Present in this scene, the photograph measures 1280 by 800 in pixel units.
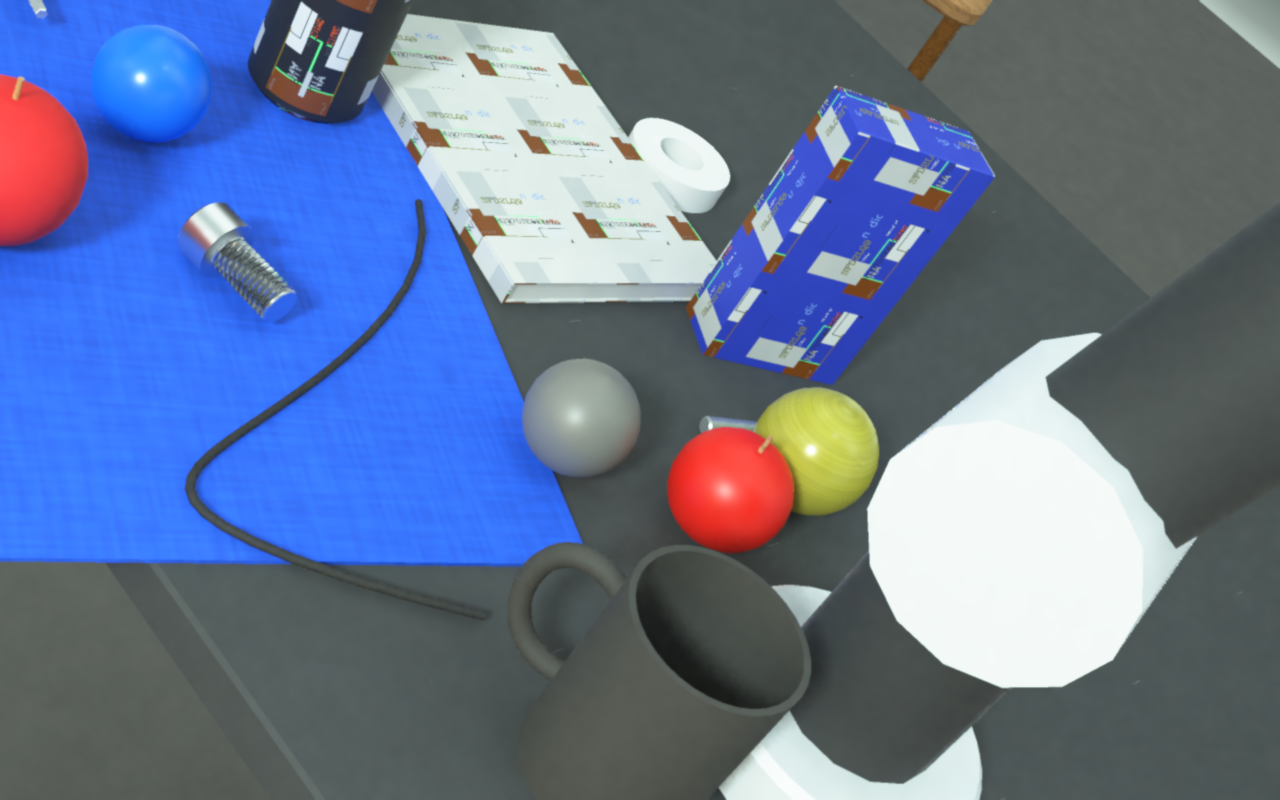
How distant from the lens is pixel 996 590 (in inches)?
22.92

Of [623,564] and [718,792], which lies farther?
[623,564]

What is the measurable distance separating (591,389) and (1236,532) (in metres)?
0.542

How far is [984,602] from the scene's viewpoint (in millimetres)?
586

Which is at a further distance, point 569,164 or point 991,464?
point 569,164

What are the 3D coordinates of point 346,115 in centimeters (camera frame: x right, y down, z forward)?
(-16.2, -15.7, 87.7)

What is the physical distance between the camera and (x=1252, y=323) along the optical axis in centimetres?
52.3

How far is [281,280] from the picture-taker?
0.736 m

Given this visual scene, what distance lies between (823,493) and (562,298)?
0.183 metres

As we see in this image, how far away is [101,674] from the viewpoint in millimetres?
1388

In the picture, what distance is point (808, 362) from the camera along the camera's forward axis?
3.042 ft

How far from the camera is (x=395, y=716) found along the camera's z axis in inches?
24.50

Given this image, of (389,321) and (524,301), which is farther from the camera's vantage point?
(524,301)

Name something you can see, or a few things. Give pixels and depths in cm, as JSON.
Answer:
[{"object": "box", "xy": [837, 237], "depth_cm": 85.9}]

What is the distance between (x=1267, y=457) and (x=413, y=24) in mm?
612

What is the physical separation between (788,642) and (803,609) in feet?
0.363

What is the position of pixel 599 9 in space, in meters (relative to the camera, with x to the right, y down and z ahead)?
(-0.029, -0.284, 1.155)

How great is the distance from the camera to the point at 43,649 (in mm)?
1378
